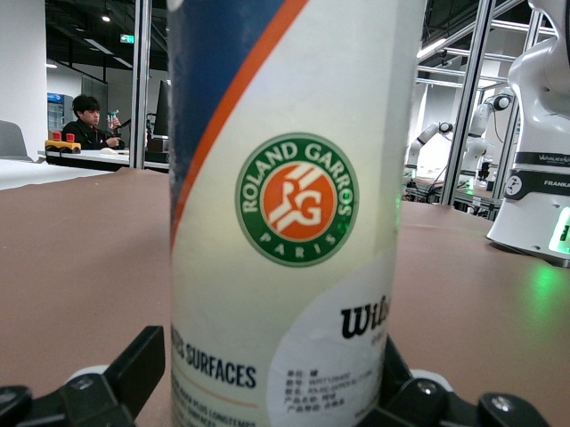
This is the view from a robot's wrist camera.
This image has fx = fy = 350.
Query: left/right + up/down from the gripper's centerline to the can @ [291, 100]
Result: Right by 1.1cm; up by 9.6cm
